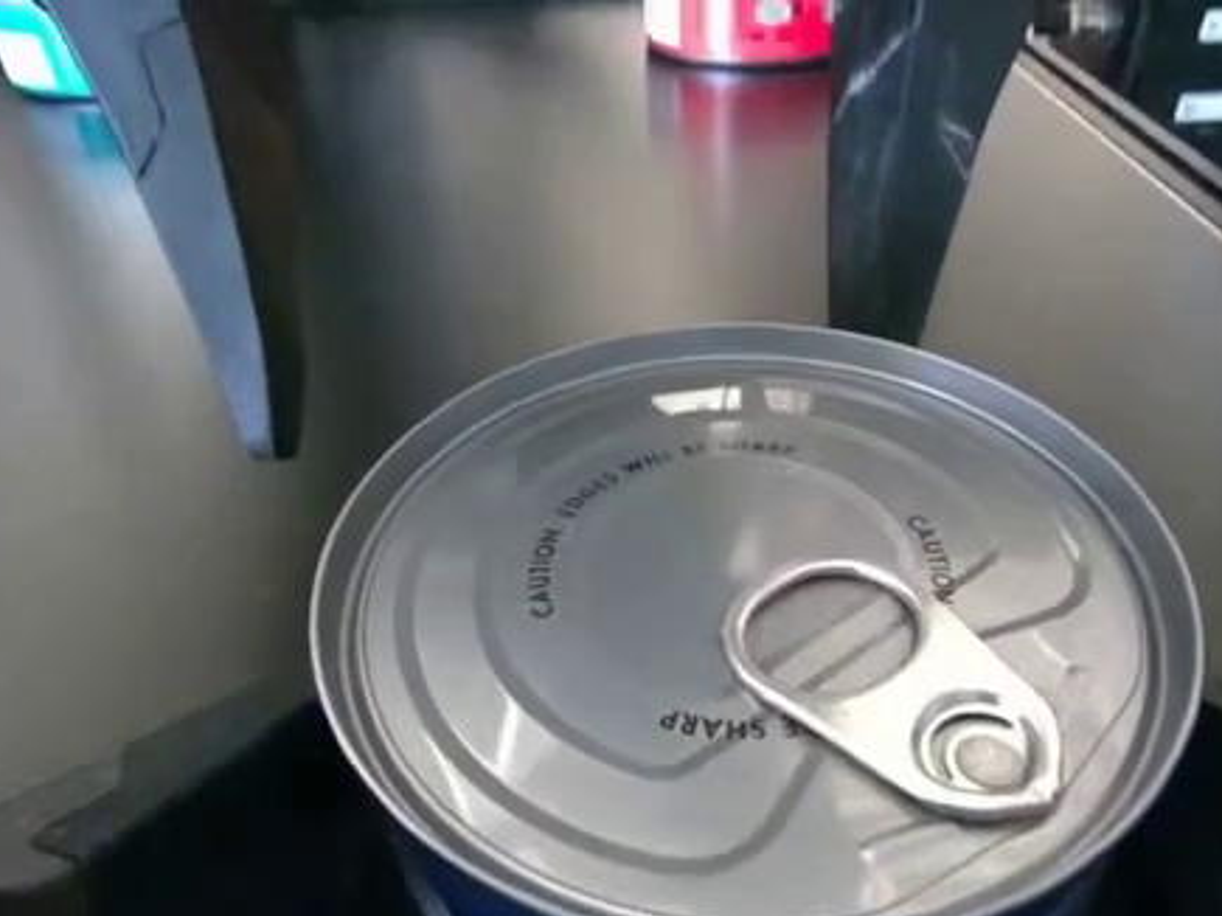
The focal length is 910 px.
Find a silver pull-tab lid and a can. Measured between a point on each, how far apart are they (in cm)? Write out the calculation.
Silver pull-tab lid: pixel (948, 729), depth ≈ 7.6 cm
Can: pixel (754, 627), depth ≈ 8.4 cm
Gap in the image plane ≈ 1.7 cm
Depth gap = 8.4 − 7.6 = 0.8 cm
Straight-line distance = √(gap in the image plane² + depth gap²) = √(1.7² + 0.8²) = 1.9 cm
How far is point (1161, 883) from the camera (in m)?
0.09
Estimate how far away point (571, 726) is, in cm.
7.7
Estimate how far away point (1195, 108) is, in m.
0.49
